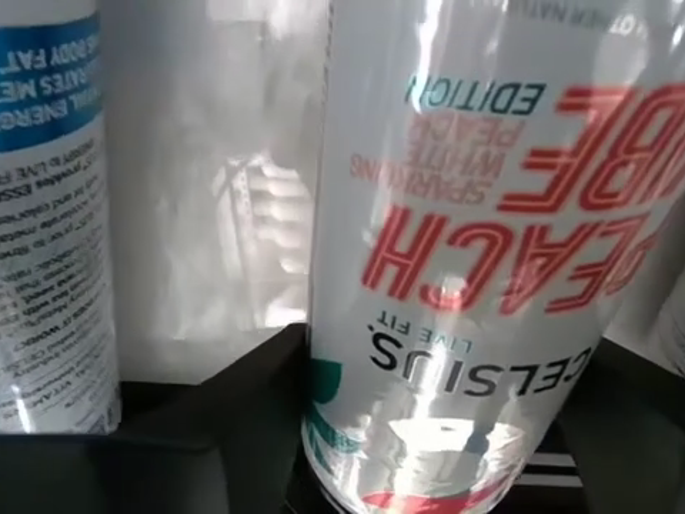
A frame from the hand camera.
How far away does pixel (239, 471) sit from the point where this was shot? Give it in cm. 6.5
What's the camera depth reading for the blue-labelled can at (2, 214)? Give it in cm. 8.1
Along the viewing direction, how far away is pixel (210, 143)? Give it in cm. 11.3
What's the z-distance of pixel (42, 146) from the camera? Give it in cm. 8.1
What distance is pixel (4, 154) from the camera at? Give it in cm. 7.7
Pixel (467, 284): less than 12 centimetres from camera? yes
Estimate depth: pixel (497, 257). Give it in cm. 6.0
